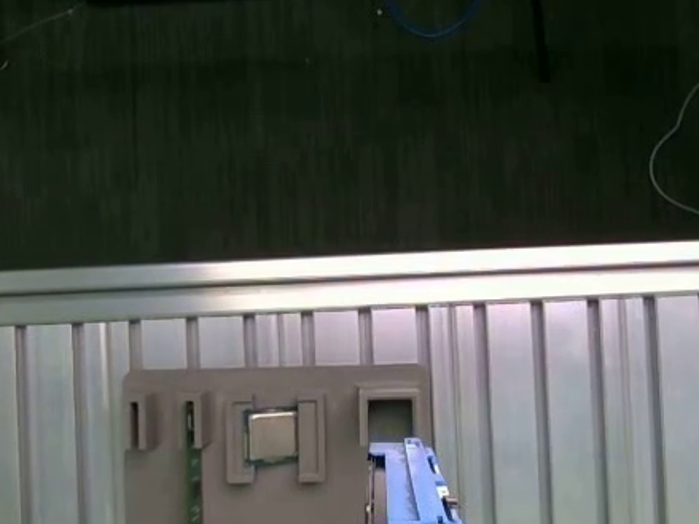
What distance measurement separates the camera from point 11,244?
1286 millimetres

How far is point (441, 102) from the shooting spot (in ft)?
4.248

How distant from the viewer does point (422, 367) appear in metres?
0.421

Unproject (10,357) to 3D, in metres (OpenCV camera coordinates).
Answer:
(-0.233, 0.066, 0.438)

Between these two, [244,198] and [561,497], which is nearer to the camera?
[561,497]

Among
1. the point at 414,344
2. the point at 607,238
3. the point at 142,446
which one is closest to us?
the point at 142,446

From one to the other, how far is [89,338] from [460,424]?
0.262m

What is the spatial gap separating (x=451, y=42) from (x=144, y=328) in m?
1.061

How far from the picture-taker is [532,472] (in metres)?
0.418

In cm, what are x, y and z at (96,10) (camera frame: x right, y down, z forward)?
(-51.3, -50.9, 133.4)

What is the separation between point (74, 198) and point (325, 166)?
507 mm

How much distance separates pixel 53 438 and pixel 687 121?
4.276 feet

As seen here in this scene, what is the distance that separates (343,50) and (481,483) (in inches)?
42.15

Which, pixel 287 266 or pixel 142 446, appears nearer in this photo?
pixel 142 446

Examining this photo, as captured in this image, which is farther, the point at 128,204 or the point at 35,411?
the point at 128,204

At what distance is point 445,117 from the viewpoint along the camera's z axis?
4.237ft

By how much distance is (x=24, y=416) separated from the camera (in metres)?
0.433

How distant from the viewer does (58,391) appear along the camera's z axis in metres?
0.434

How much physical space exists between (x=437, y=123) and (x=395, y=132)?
0.283 ft

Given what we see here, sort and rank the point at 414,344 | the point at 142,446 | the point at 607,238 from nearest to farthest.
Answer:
1. the point at 142,446
2. the point at 414,344
3. the point at 607,238

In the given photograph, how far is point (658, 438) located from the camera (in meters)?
0.417

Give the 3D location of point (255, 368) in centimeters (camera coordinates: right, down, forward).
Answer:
(-6.3, 7.2, 42.4)

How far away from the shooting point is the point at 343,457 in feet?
1.358
